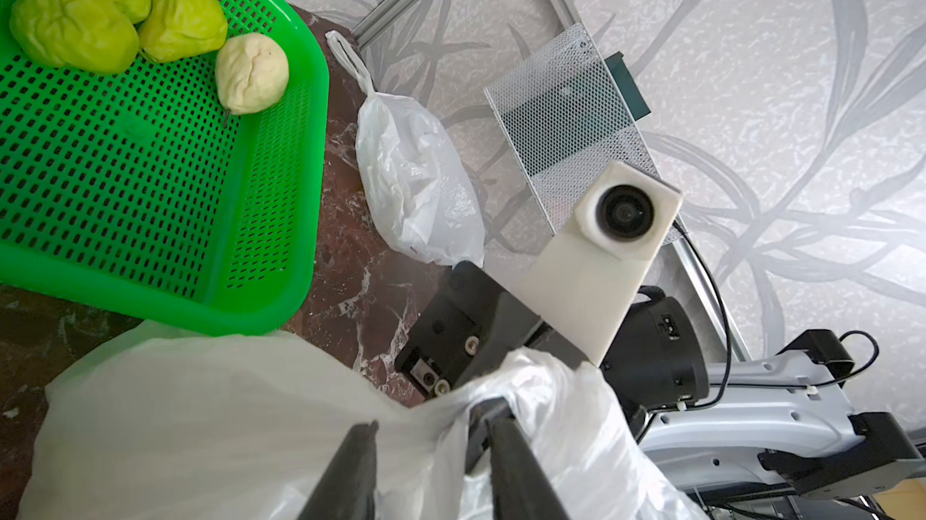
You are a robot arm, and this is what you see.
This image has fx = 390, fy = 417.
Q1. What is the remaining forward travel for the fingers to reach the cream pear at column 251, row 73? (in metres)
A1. Estimated 0.384 m.

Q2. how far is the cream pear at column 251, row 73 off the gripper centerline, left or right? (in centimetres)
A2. Approximately 19.6 cm left.

